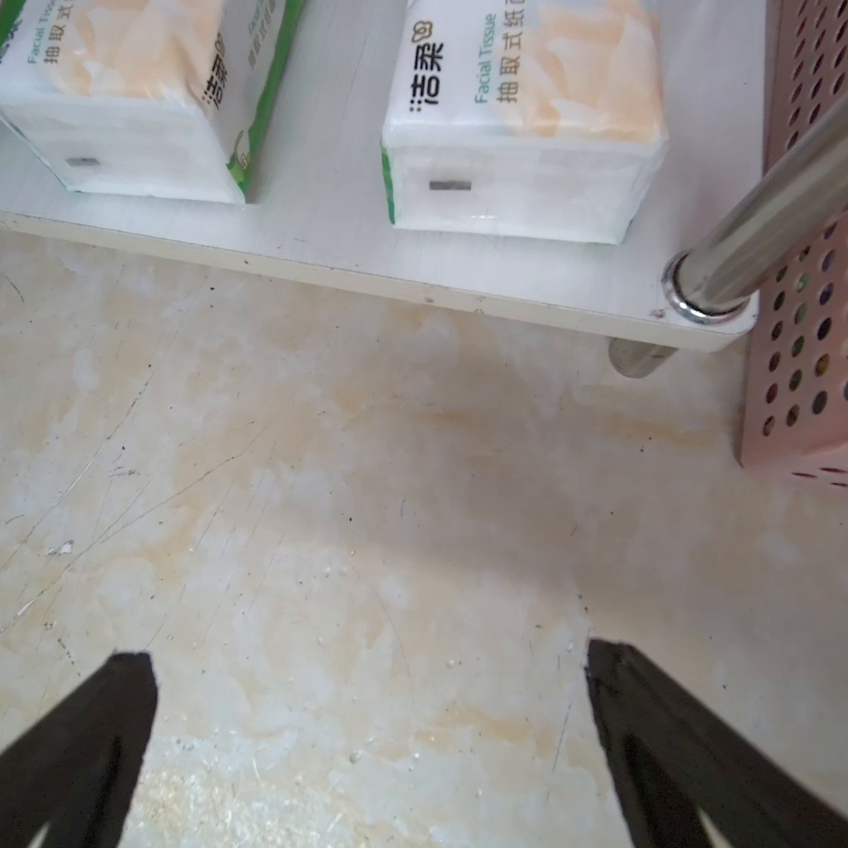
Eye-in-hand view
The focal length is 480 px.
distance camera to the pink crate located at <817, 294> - 20 cm
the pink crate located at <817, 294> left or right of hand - right
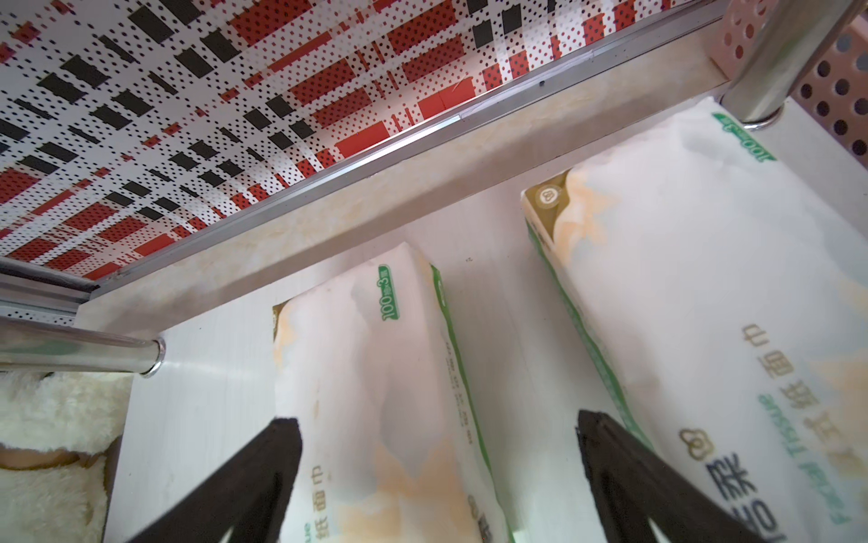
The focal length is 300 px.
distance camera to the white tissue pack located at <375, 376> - 13 cm
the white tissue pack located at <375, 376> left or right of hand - left
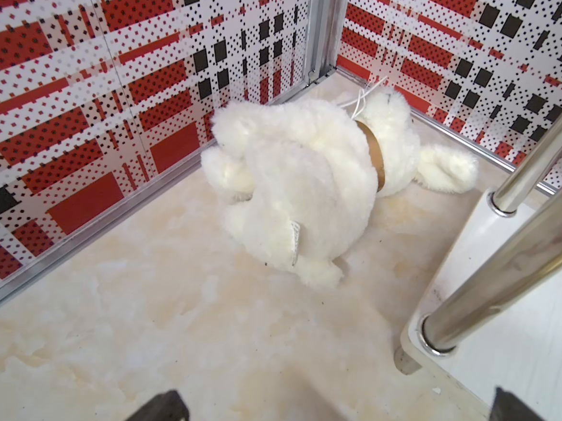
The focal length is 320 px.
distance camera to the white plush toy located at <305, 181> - 24 cm
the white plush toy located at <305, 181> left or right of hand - left
